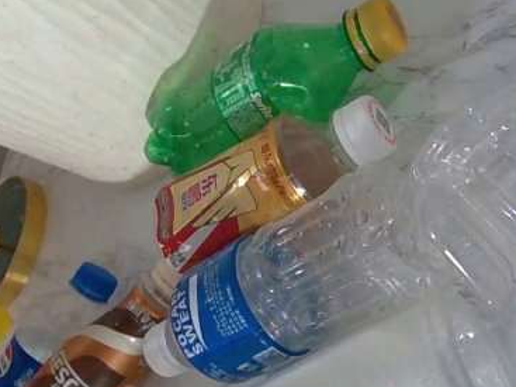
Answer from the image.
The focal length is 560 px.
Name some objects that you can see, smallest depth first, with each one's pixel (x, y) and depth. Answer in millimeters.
clear water bottle: [347, 259]; 212 mm
blue label plastic bottle: [214, 324]; 245 mm

